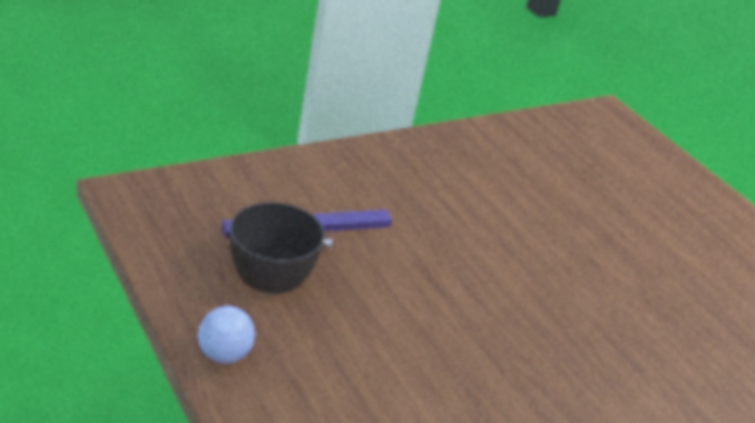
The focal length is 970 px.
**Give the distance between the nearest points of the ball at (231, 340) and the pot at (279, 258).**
Approximately 7 cm.

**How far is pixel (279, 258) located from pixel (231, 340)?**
Approximately 19 cm.

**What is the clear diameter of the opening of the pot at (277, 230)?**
Approximately 10 cm.

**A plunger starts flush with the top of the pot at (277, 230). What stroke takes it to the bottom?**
Approximately 6 cm.

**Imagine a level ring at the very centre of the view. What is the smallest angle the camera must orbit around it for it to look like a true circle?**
Approximately 54°.

